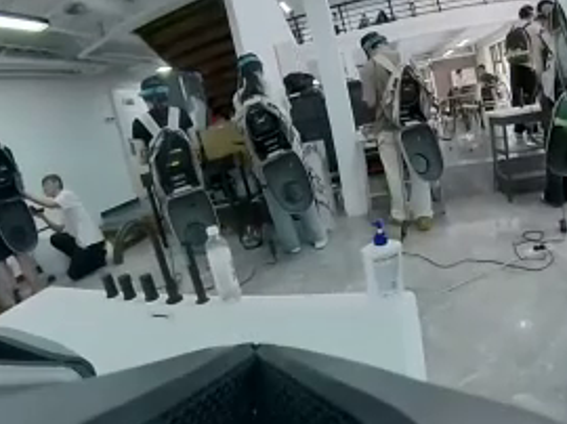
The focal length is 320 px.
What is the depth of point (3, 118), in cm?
317.8
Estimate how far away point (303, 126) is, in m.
3.203
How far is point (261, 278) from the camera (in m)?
2.241
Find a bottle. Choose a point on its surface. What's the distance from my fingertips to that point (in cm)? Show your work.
Where the fingertips would meet: at (245, 345), depth ≈ 10.7 cm
Bottle: at (381, 255), depth ≈ 66.8 cm
Forward = object depth - fingertip depth = 66.8 - 10.7 = 56.1 cm
Right of the fingertips ≈ 26.1 cm
Down from the fingertips ≈ 7.7 cm
Distance = sqrt(forward^2 + right^2 + down^2) = sqrt(56.1^2 + 26.1^2 + 7.7^2) = 62.4 cm
